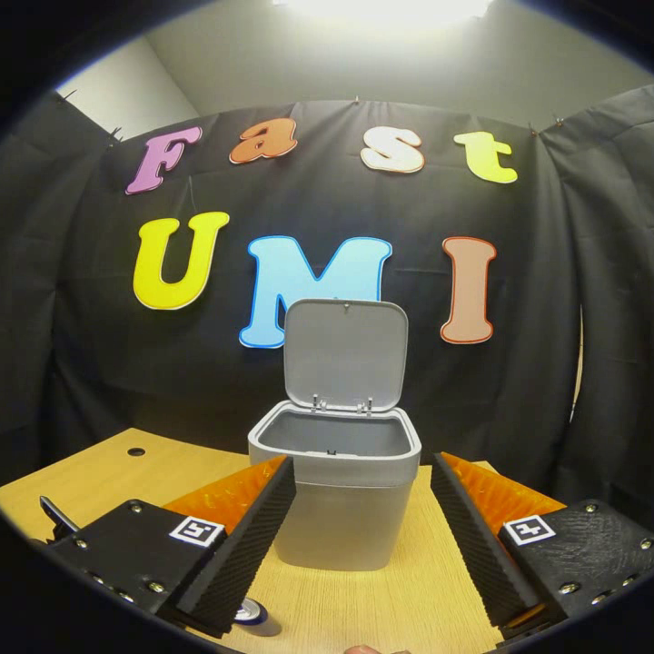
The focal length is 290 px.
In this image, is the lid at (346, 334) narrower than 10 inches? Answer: Yes
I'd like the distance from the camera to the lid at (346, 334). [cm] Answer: From the viewpoint of this photo, the lid at (346, 334) is 43.1 centimetres away.
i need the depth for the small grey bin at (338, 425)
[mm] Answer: From the lens, the small grey bin at (338, 425) is about 445 millimetres away.
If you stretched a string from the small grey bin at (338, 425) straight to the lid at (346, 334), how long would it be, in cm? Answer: The small grey bin at (338, 425) and the lid at (346, 334) are 16.7 centimetres apart.
